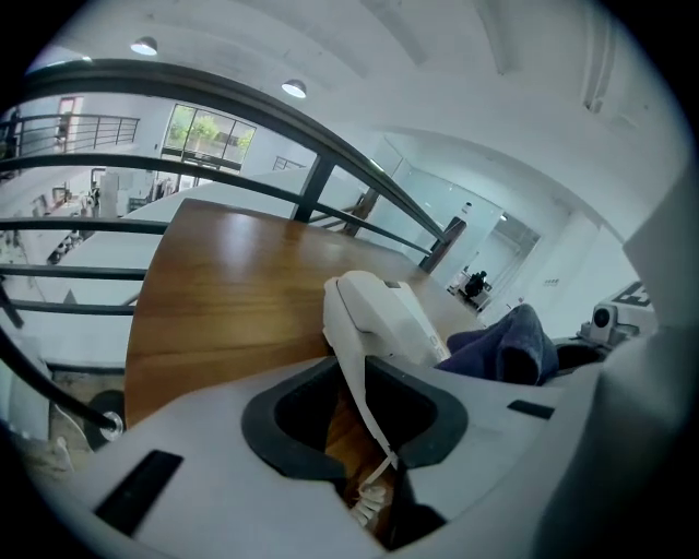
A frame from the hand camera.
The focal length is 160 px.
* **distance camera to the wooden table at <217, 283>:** 158 millimetres
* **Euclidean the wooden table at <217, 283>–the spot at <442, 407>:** 220 millimetres
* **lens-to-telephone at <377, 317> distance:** 130 millimetres
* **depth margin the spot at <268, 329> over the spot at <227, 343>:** 35 millimetres
